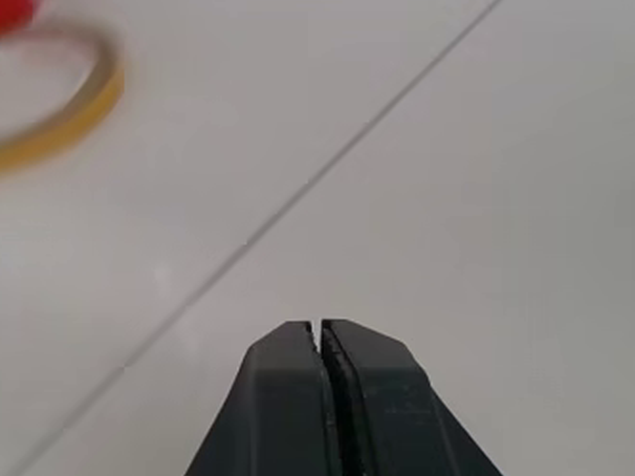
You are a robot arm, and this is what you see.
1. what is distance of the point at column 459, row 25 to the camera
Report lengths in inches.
13 inches
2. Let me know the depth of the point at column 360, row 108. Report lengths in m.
0.30 meters
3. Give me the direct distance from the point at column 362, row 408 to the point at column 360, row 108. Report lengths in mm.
239 millimeters
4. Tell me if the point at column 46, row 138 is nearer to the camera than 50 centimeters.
yes
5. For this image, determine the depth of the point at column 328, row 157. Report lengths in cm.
28 centimeters
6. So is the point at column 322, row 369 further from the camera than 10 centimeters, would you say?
no
